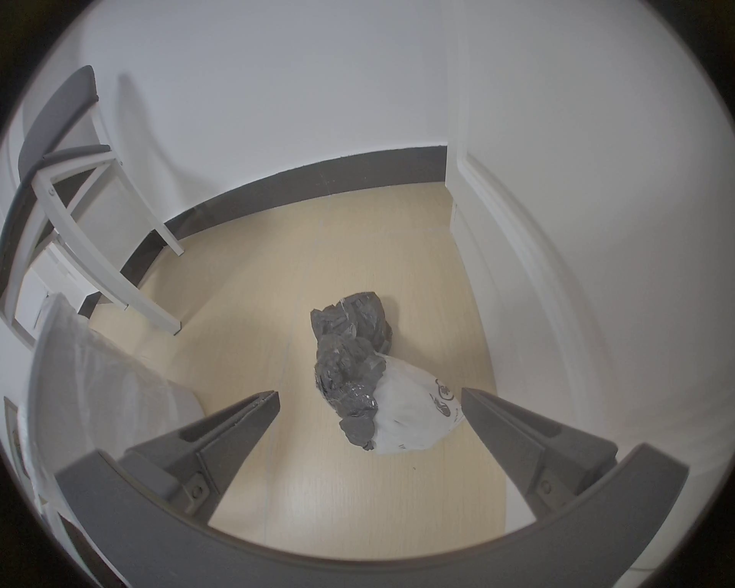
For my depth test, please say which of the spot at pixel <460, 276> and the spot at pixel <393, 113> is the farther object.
the spot at pixel <393, 113>

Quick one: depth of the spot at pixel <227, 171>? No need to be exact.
approximately 419 millimetres

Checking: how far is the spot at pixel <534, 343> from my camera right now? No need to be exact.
approximately 101 millimetres

